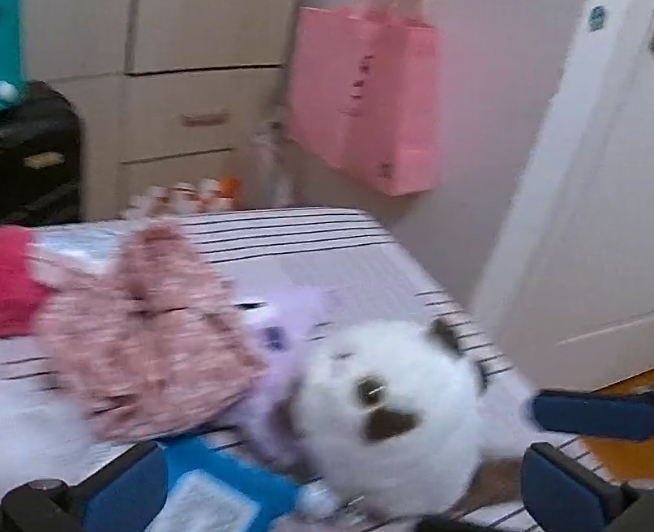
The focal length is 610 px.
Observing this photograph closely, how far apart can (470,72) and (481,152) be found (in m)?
0.118

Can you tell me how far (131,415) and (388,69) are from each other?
0.768m

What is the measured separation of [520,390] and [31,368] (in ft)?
0.855

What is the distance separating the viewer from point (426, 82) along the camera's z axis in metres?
0.850

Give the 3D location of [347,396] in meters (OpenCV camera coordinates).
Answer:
(0.007, 0.044, 0.204)

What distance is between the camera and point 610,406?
0.201 m

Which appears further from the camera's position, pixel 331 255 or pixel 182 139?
pixel 182 139

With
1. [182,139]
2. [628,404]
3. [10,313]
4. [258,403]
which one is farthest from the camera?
[182,139]

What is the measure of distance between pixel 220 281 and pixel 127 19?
0.915 metres

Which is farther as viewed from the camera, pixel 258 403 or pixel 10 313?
pixel 10 313

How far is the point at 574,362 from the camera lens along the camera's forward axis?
1.202m

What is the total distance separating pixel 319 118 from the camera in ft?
3.361

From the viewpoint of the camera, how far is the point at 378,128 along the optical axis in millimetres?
911

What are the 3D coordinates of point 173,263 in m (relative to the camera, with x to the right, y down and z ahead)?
(-0.063, -0.002, 0.244)

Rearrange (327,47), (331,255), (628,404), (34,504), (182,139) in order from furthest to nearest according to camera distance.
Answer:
(182,139)
(327,47)
(331,255)
(628,404)
(34,504)

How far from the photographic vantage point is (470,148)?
85.9cm

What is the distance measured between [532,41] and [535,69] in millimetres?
39

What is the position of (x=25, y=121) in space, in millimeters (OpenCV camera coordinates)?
(-430, -213, 775)

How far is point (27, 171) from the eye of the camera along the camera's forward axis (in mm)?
795

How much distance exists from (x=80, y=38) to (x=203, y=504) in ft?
3.166

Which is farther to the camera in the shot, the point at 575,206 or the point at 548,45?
the point at 575,206

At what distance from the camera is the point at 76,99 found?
3.301 feet

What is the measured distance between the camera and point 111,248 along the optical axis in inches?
11.19
